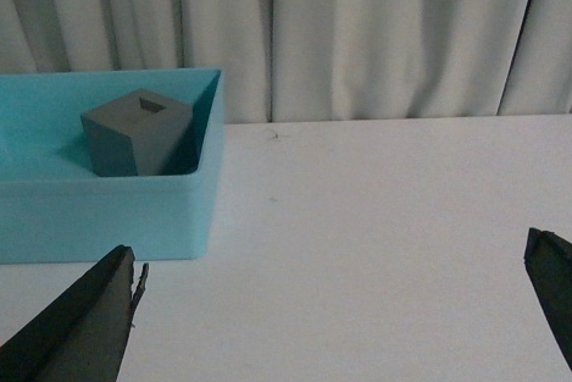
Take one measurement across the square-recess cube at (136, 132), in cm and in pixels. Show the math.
Physical span: about 12.0 cm
Edge pixels: (86, 135), (193, 130)
Span in pixels = sqrt((193 - 86)^2 + (135 - 130)^2) = 107 px
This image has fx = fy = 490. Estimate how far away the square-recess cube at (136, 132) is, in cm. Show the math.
Depth = focal length * physical span / span in pixels = 490 * 12.0 / 107 = 55.0 cm
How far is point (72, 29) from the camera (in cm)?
60.5
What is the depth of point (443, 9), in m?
0.605
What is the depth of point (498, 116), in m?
0.694
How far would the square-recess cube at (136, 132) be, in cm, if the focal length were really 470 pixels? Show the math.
Depth = focal length * physical span / span in pixels = 470 * 12.0 / 107 = 52.7 cm
